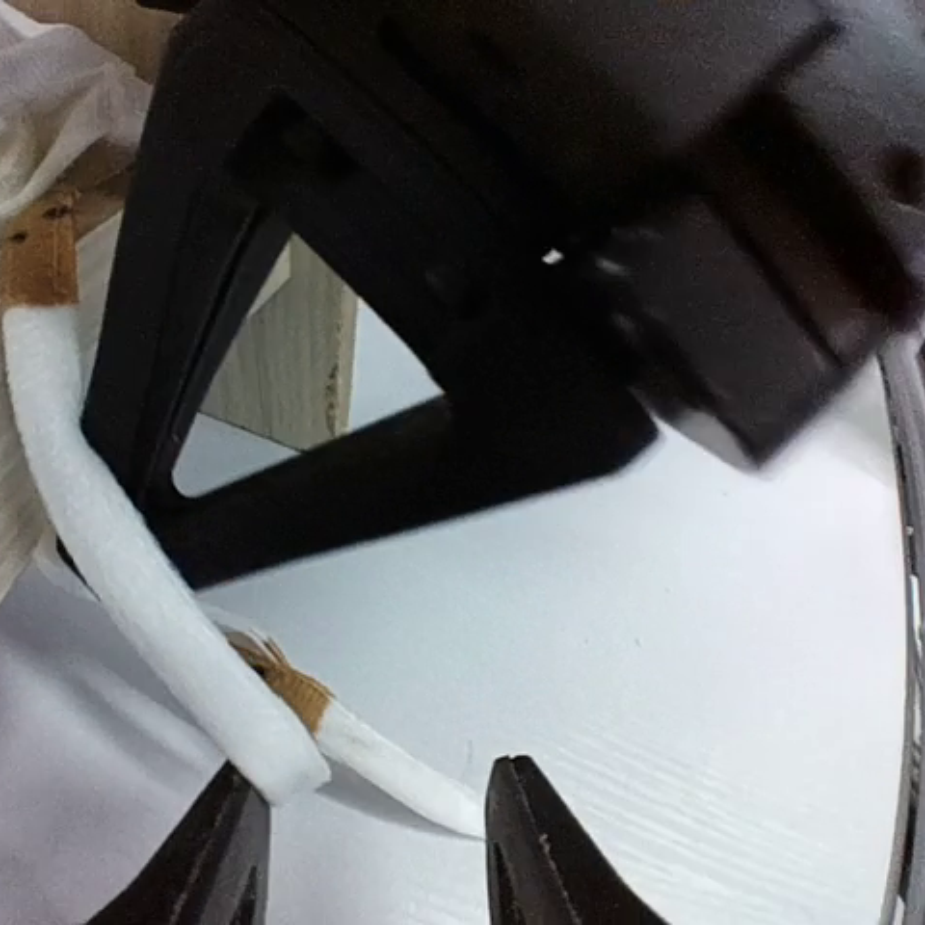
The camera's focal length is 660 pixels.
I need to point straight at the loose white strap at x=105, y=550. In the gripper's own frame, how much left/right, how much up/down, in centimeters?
You'd move 3.8 cm left and 4.0 cm up.
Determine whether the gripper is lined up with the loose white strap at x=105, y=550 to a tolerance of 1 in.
nope
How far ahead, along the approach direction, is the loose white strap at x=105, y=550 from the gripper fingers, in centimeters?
0.8 cm along the approach axis.
